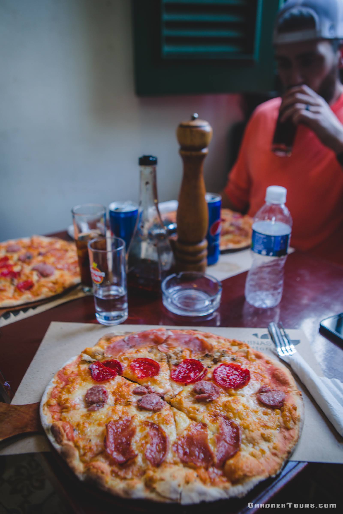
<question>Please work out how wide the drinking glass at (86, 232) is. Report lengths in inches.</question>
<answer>2.1</answer>
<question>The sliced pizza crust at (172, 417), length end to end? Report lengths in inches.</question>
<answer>12.0</answer>
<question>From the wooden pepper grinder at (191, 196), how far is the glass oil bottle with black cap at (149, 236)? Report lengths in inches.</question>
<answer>3.9</answer>
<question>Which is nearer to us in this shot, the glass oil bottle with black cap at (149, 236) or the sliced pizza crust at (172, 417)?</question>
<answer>sliced pizza crust</answer>
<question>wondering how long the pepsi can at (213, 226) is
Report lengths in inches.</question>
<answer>5.1</answer>
